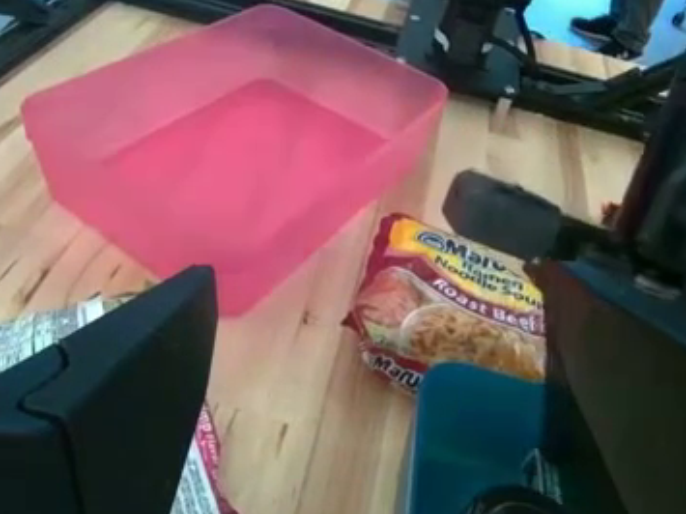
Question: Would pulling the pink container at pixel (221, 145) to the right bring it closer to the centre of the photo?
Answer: Yes.

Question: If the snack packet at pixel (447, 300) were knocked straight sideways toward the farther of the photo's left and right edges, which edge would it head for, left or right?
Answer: Left.

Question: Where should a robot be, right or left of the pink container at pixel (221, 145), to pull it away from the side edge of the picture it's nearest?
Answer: Right.

